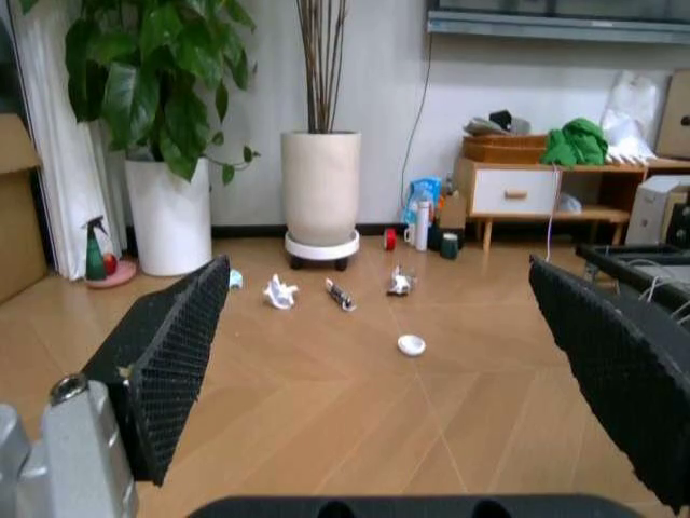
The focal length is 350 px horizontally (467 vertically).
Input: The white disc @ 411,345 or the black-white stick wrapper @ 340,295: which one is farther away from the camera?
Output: black-white stick wrapper
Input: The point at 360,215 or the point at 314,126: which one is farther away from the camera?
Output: point at 360,215
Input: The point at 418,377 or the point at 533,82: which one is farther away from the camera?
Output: point at 533,82
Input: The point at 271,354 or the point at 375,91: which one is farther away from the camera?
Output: point at 375,91
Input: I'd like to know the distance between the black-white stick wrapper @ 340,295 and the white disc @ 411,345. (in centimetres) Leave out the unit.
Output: 38
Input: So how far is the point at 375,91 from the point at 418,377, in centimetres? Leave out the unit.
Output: 141
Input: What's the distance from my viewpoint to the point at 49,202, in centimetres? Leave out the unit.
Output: 155
